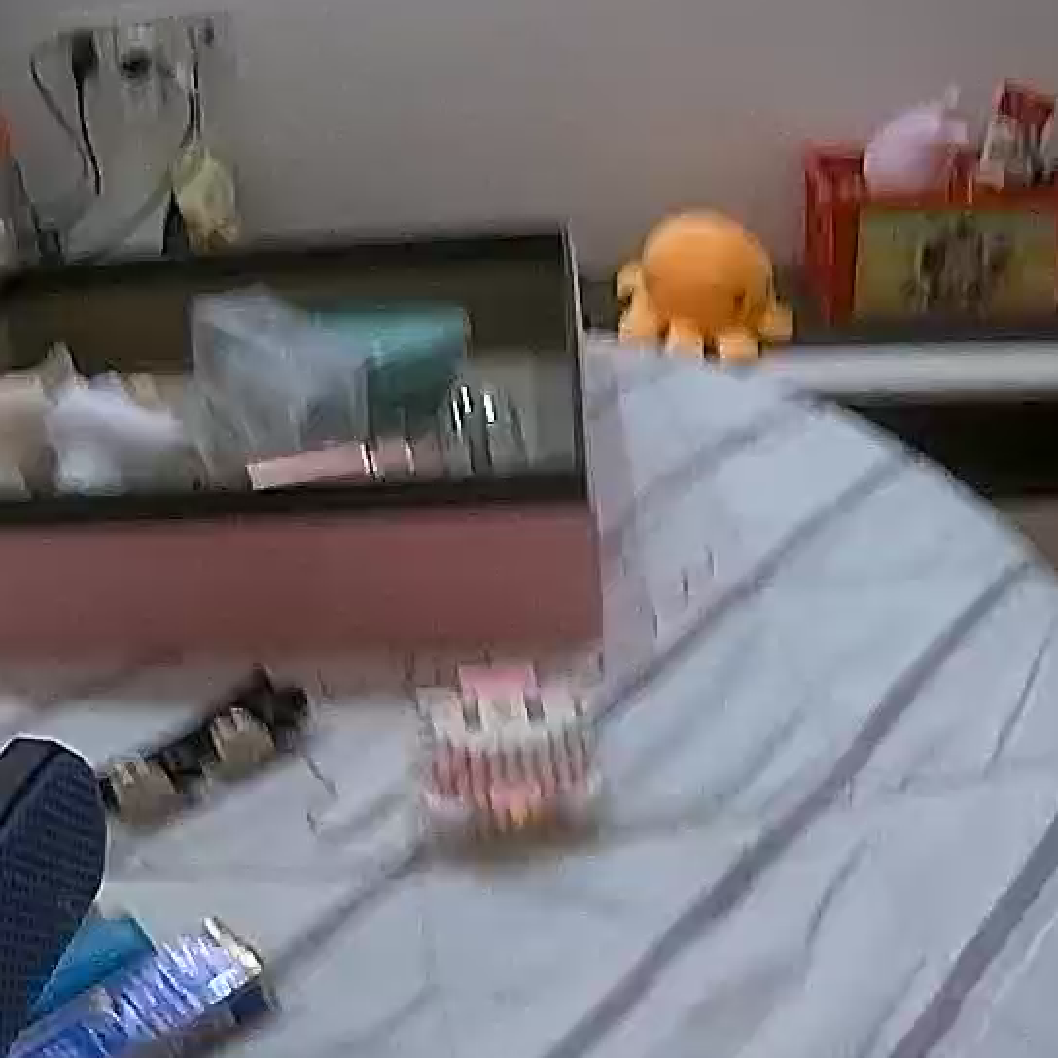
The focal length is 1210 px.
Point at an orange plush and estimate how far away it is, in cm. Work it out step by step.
Pixel: (699, 288)
Edges: (619, 284), (775, 284)
Size in the image = 775 − 619 = 156 px
Actual size ≈ 17.4 cm
Distance from the camera = focal length × actual size ÷ size in the image = 1210 × 17.4 ÷ 156 = 135.0 cm
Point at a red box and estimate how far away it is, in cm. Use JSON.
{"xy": [883, 253], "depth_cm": 134.6}
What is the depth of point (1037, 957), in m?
0.232
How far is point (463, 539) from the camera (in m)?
0.341
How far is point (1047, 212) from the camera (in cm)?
132.3
